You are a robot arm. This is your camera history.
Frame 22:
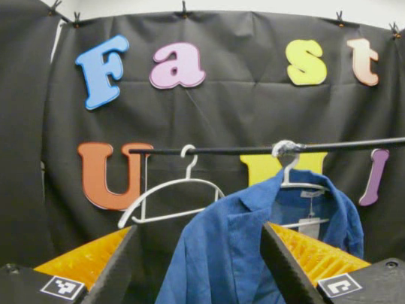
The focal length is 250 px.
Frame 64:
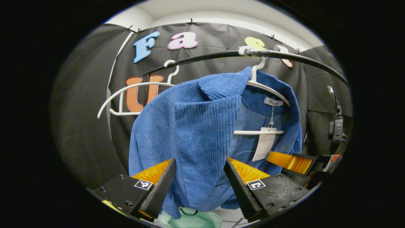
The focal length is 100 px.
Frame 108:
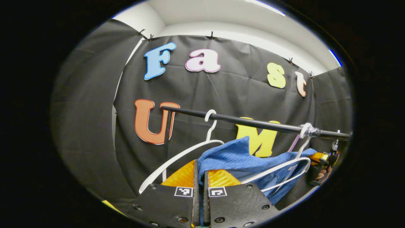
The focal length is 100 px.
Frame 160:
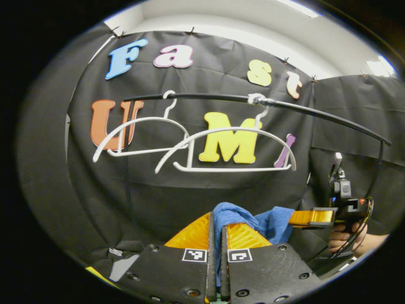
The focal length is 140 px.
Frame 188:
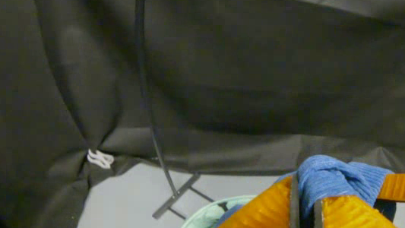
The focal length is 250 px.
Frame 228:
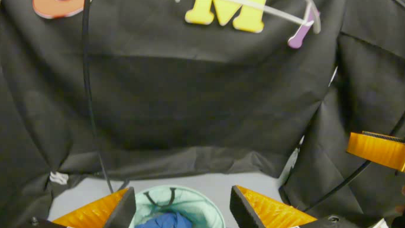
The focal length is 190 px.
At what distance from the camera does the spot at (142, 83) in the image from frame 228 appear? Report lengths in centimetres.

73.0 centimeters

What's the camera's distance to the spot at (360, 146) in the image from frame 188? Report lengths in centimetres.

80.0 centimeters

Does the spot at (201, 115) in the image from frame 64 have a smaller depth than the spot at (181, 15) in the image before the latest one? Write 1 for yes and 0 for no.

1

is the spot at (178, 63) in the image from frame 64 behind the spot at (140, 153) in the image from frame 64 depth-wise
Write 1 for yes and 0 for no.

1

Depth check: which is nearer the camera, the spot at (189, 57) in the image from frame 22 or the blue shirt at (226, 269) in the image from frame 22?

The blue shirt at (226, 269) in the image from frame 22

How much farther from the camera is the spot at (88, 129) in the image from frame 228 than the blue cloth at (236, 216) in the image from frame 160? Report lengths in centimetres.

70.1 centimeters

